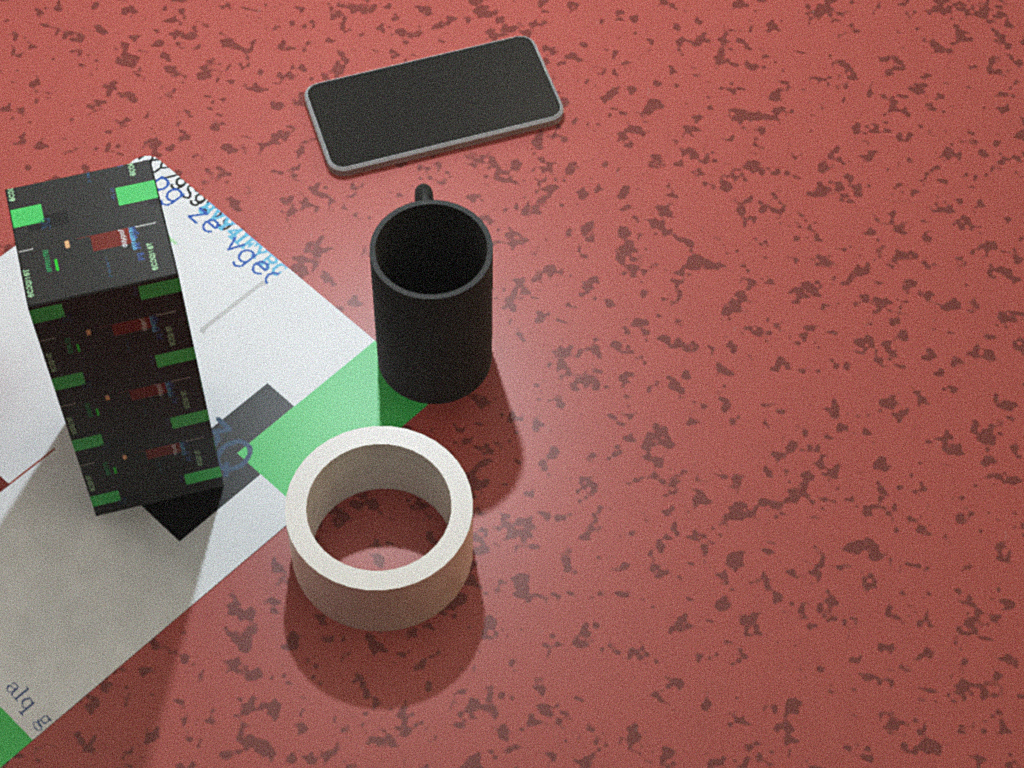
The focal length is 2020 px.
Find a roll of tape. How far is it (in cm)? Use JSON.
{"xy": [373, 470], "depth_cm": 109.5}
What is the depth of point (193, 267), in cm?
119.3
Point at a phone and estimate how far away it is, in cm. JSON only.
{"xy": [432, 105], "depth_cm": 125.3}
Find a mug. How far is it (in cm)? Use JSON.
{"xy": [432, 328], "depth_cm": 107.9}
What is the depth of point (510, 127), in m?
1.24
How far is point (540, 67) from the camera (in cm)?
127.1
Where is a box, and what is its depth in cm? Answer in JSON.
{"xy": [115, 334], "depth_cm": 96.9}
